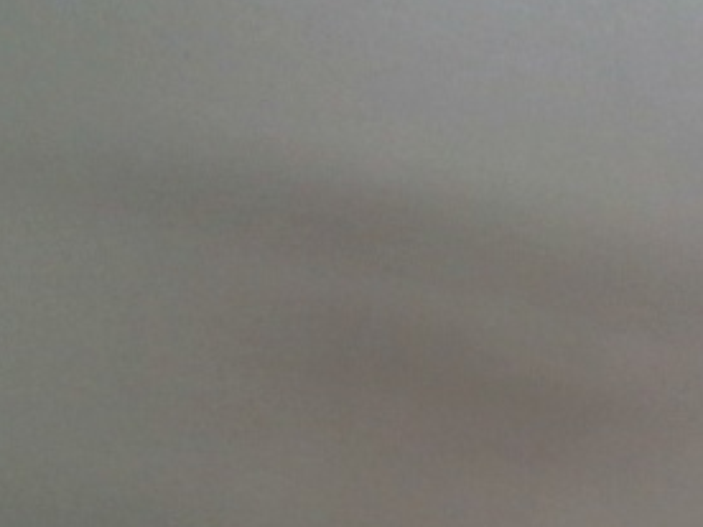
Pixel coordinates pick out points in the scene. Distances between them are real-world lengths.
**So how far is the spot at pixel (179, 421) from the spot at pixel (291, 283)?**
108 millimetres

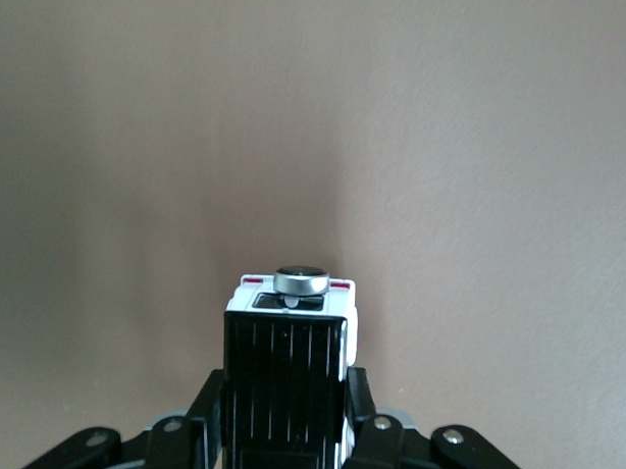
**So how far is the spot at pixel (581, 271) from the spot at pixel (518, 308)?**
35 millimetres

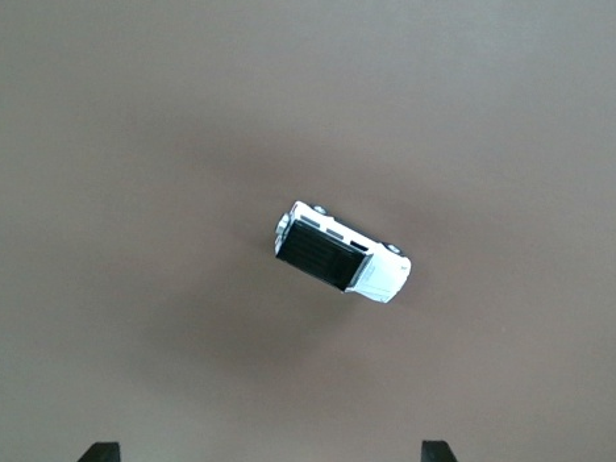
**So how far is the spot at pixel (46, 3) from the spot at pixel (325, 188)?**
296 millimetres

